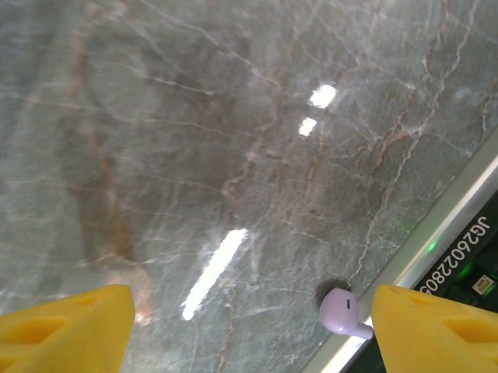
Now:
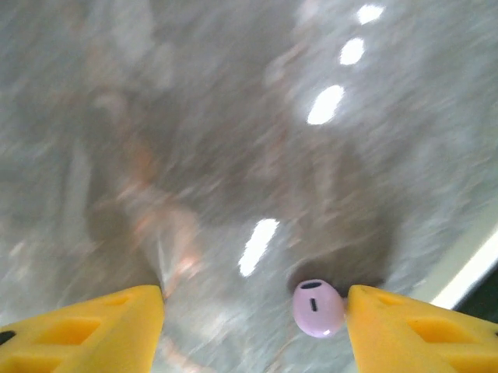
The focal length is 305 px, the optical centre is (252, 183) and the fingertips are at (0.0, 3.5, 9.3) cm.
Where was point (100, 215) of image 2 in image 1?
[74, 275]
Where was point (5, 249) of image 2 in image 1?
out of view
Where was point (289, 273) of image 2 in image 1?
[225, 326]
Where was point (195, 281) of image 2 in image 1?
[145, 330]
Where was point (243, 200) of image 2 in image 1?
[197, 268]
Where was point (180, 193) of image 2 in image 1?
[145, 262]
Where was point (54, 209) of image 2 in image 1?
[37, 267]
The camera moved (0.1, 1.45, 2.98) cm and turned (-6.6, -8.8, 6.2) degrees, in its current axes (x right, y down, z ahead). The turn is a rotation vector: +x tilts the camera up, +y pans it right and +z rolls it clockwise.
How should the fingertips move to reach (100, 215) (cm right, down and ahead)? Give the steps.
Match in image 1: (74, 275)
Lens distortion: small
Corrected for the turn = (74, 275) rotated by (6.6, 8.8, -6.2) degrees = (144, 247)
Shift in x = 144 − 100 = 44 px
Pixels from centre = 144 − 252 = -108 px
Depth = (focal length × move right − pixels from centre × move ahead) ÷ shift = (305 × 0.1 − (-108) × 2.98) ÷ 44 = (30.5 − (-321.84)) ÷ 44 = 352.34 ÷ 44 = 8.0 cm
Right of the camera = (x − centre x) × depth ÷ focal length = (100 − 252) × 8.0 ÷ 305 = -4.0 cm
Down from the camera = (y − centre y) × depth ÷ focal length = (215 − 183) × 8.0 ÷ 305 = 0.8 cm
From the fingertips = (right, down, depth) − fingertips = (-4.0, 0.8, 8.0) − (0.0, 3.5, 9.3) = (-4.0, -2.7, -1.3) cm
Between the fingers? no
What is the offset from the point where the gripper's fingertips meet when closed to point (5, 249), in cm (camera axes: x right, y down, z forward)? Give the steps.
Match in image 1: out of view, so can't triangulate
Estimated depth ≈ 8.1 cm
Right of the camera = (x − centre x) × depth ÷ focal length = (5 − 252) × 8.1 ÷ 305 = -6.6 cm
Down from the camera = (y − centre y) × depth ÷ focal length = (249 − 183) × 8.1 ÷ 305 = 1.8 cm
From the fingertips = (right, down, depth) − fingertips = (-6.6, 1.8, 8.1) − (0.0, 3.5, 9.3) = (-6.6, -1.7, -1.2) cm
Between the fingers? no
